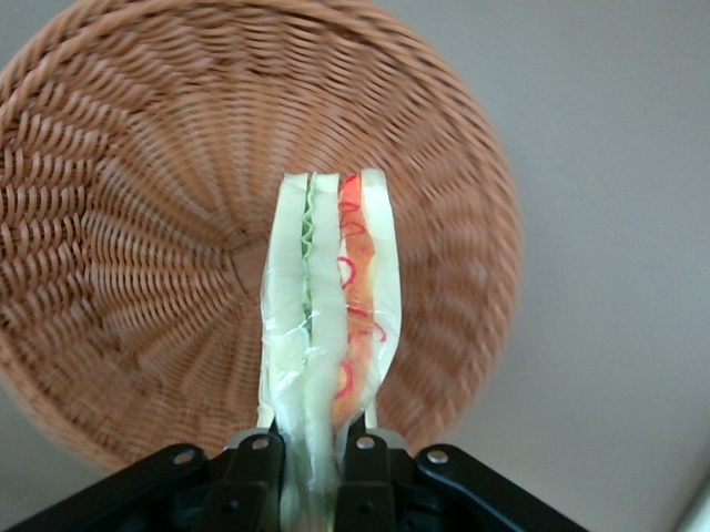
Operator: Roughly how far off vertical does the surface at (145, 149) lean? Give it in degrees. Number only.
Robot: 86
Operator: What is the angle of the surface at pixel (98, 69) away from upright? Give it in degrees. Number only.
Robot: 29
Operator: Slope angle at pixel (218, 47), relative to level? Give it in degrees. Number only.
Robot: 57
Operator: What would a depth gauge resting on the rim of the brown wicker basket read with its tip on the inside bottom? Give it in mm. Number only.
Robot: 43
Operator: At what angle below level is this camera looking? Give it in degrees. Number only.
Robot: 77
